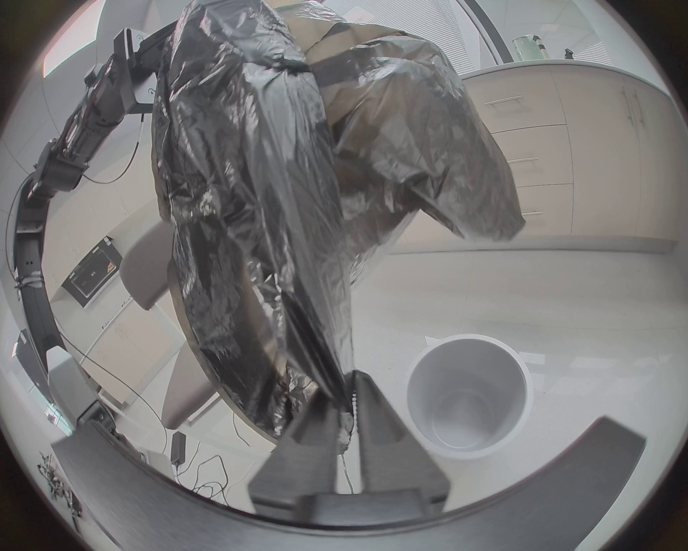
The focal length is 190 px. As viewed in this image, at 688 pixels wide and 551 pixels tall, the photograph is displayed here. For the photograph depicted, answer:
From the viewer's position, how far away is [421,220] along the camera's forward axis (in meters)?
0.877

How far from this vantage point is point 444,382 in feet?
1.228
